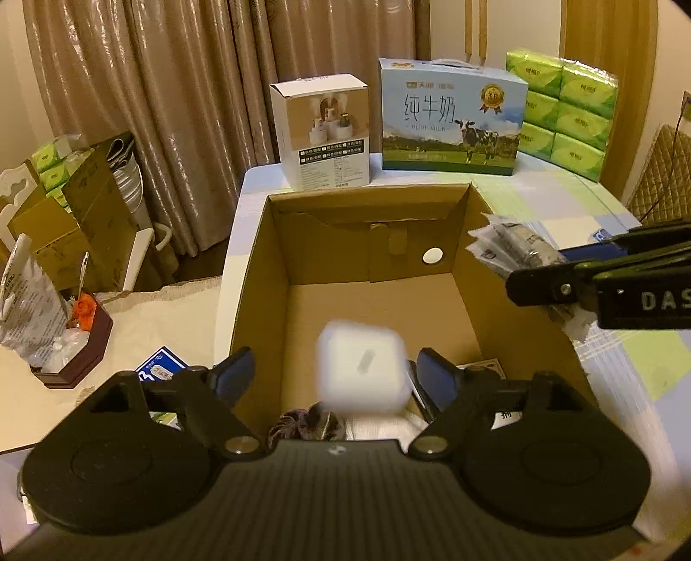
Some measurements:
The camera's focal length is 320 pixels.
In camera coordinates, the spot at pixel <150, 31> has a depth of 34.1 in.
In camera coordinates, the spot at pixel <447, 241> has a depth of 14.0 in.
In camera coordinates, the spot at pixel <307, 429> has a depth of 8.4 in.
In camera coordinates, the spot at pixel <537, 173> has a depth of 22.8 in.
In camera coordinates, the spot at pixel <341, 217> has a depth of 12.9 in.
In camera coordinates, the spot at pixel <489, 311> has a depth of 11.5 in.
